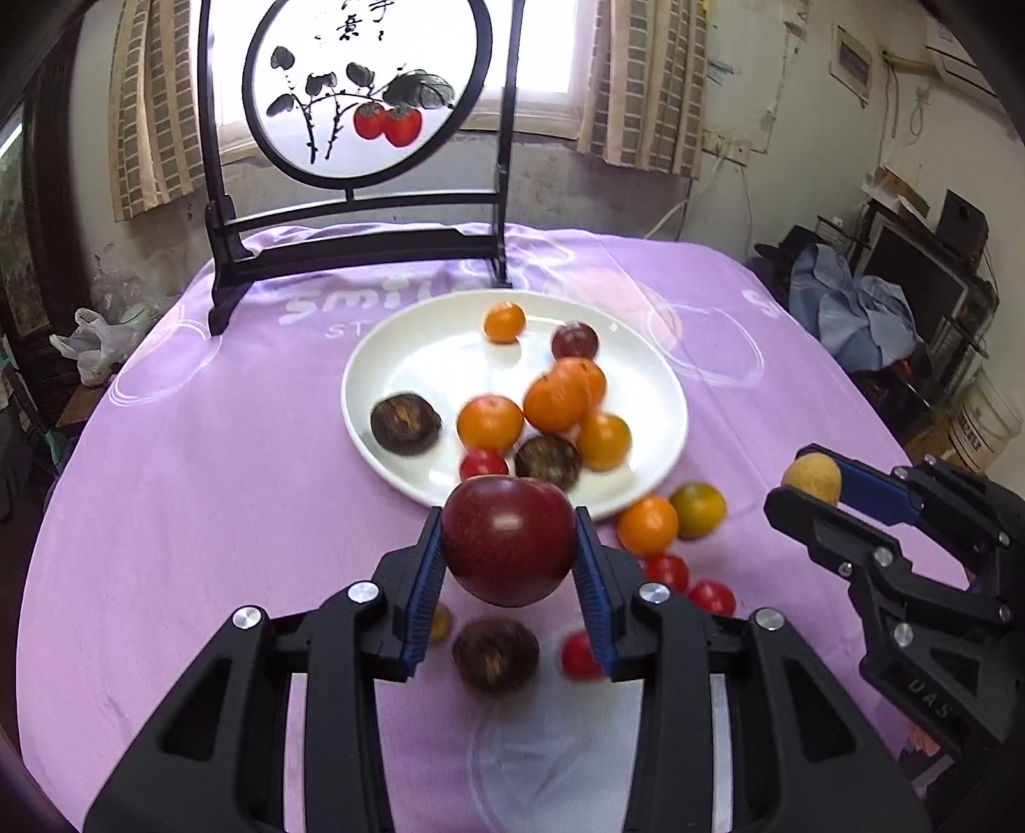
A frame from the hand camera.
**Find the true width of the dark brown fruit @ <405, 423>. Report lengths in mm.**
45 millimeters

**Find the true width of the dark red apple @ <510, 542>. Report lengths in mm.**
35 millimeters

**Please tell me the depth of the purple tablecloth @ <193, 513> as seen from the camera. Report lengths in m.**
0.206 meters

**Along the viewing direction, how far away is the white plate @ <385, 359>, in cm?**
30.7 centimeters

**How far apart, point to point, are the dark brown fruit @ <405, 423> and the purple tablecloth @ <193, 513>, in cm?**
17.2 centimeters

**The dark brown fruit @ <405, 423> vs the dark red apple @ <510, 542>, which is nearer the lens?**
The dark red apple

